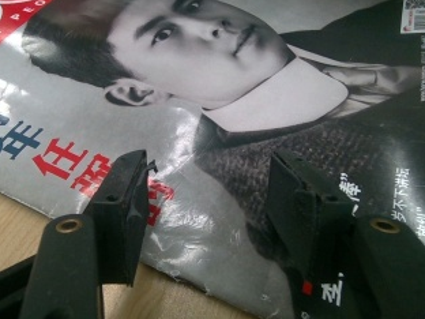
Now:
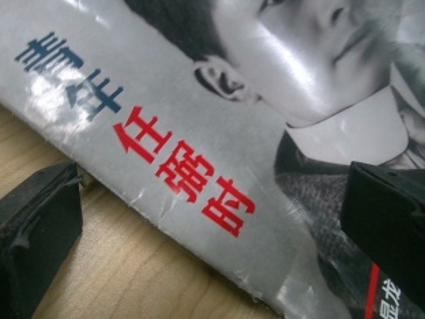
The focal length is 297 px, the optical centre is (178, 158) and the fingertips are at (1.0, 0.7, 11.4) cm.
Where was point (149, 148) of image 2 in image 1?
[65, 168]
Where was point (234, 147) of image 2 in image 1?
[149, 144]
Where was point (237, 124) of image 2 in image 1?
[151, 123]
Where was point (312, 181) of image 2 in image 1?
[238, 153]
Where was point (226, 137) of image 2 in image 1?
[140, 137]
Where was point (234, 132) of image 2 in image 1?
[148, 131]
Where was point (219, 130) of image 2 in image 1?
[133, 133]
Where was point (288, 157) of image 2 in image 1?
[208, 136]
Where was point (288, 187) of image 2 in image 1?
[209, 165]
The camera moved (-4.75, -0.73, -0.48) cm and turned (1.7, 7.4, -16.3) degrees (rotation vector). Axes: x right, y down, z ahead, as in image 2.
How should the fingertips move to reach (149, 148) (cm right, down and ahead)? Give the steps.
Match in image 1: (65, 168)
Lens distortion: small
Corrected for the turn = (65, 168) rotated by (-1.7, -7.4, 16.3) degrees = (20, 138)
Disparity in x = 20 - 149 = -129 px
Pixels from centre = 20 - 178 = -158 px
Depth = (focal length * move right - pixels from centre * move ahead) / disparity = (297 * (-4.75) - (-158) * (-0.48)) / (-129) = (-1410.75 - 75.84) / (-129) = -1486.59 / (-129) = 11.5 cm
Right of the camera = (x - centre x) * depth / focal length = (149 - 178) * 11.5 / 297 = -1.1 cm
Down from the camera = (y - centre y) * depth / focal length = (148 - 158) * 11.5 / 297 = -0.4 cm
From the fingertips = (right, down, depth) - fingertips = (-1.1, -0.4, 11.5) - (1.0, 0.7, 11.4) = (-2.1, -1.1, 0.1) cm
Between the fingers? maybe
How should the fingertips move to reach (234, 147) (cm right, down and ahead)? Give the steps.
Match in image 1: (149, 144)
Lens distortion: small
Corrected for the turn = (149, 144) rotated by (-1.7, -7.4, 16.3) degrees = (114, 139)
Disparity in x = 114 - 234 = -120 px
Pixels from centre = 114 - 178 = -64 px
Depth = (focal length * move right - pixels from centre * move ahead) / disparity = (297 * (-4.75) - (-64) * (-0.48)) / (-120) = (-1410.75 - 30.72) / (-120) = -1441.47 / (-120) = 12.0 cm
Right of the camera = (x - centre x) * depth / focal length = (234 - 178) * 12.0 / 297 = 2.3 cm
Down from the camera = (y - centre y) * depth / focal length = (147 - 158) * 12.0 / 297 = -0.4 cm
From the fingertips = (right, down, depth) - fingertips = (2.3, -0.4, 12.0) - (1.0, 0.7, 11.4) = (1.3, -1.1, 0.6) cm
Between the fingers? maybe
